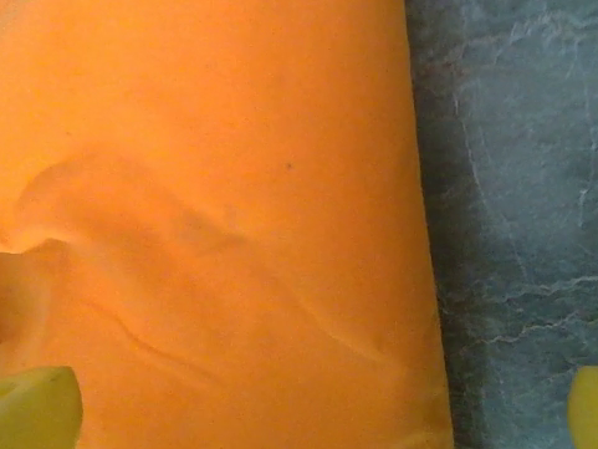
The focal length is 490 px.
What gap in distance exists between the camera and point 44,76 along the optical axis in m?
0.13

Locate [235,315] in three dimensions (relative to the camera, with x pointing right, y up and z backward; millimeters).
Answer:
(-15, -22, -121)

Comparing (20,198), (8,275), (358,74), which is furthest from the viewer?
(8,275)

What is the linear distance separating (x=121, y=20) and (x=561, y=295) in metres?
0.13

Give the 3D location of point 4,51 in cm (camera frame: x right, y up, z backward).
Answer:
(-7.9, 4.6, -13.2)

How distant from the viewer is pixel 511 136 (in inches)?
4.62

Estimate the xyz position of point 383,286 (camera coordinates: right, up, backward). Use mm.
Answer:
(18, -13, -105)

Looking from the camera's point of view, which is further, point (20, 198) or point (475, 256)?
point (20, 198)

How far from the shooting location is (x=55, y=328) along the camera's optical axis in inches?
6.19

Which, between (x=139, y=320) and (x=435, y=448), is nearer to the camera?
(x=435, y=448)

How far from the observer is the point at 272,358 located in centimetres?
11.7

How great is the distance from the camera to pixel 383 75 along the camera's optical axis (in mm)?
104

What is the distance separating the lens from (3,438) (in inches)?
3.00

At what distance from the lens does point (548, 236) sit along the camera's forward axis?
0.378 ft

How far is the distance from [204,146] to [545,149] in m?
0.08

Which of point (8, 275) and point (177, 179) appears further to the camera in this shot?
point (8, 275)

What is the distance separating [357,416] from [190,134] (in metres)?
0.07

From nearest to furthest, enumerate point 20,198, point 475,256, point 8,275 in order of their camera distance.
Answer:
point 475,256, point 20,198, point 8,275

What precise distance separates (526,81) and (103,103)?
0.11m

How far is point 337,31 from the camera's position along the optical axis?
0.336ft

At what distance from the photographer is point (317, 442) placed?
112mm

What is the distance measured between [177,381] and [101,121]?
0.236 feet

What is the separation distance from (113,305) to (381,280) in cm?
8.1
